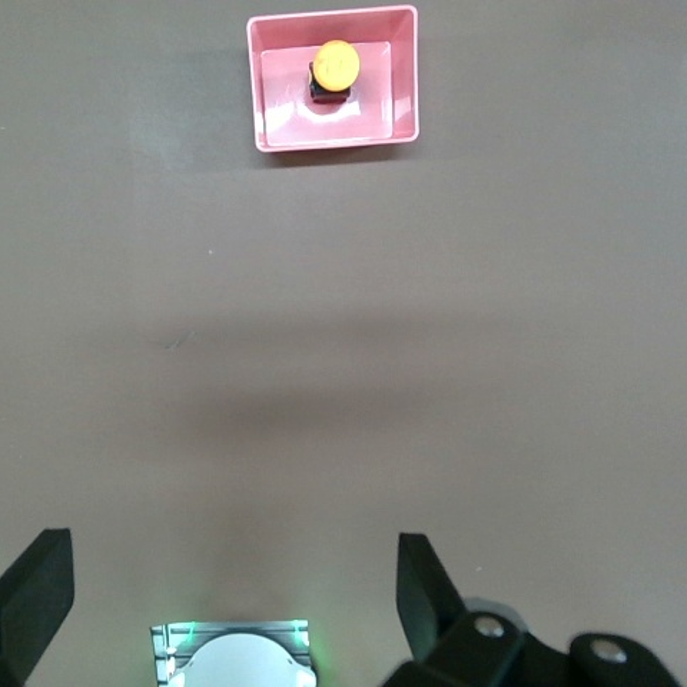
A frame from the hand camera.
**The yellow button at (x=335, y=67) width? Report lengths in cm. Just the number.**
3.9

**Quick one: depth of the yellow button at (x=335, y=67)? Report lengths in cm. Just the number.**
46.2

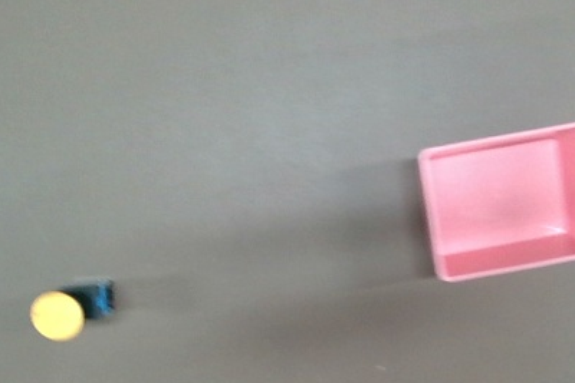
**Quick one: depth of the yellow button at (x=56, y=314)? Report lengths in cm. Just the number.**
43.9

